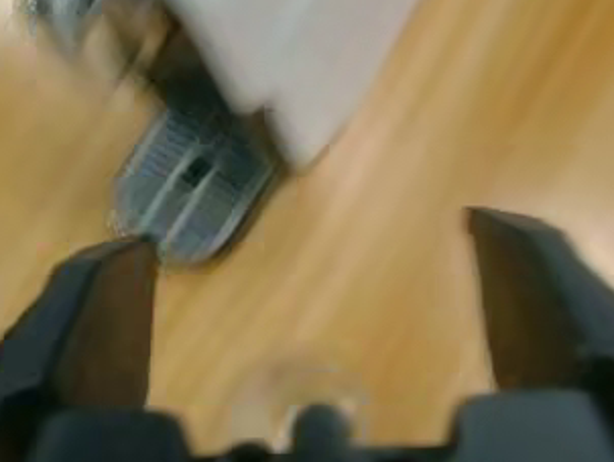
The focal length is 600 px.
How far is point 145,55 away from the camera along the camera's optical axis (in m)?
0.24

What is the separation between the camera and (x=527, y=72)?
1.261 feet

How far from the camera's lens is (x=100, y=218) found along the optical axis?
1.293ft

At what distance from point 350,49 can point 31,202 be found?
9.09 inches

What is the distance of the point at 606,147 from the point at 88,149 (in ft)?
1.07

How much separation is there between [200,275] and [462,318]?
6.29 inches

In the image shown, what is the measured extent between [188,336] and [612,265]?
25.0 cm

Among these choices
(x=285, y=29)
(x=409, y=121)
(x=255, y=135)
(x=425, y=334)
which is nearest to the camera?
(x=285, y=29)

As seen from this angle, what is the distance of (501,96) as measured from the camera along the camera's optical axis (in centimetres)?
38.2

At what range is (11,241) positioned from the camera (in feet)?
1.30

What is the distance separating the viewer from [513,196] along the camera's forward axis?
0.36 m

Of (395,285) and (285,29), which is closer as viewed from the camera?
(285,29)

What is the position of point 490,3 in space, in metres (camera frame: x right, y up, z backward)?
(0.119, 0.146, -0.403)

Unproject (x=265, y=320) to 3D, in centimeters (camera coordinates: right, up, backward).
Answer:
(-2.5, -5.4, -35.8)

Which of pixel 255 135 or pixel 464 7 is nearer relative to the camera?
pixel 255 135

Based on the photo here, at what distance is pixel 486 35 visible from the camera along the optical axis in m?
0.40

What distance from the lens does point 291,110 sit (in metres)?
0.31
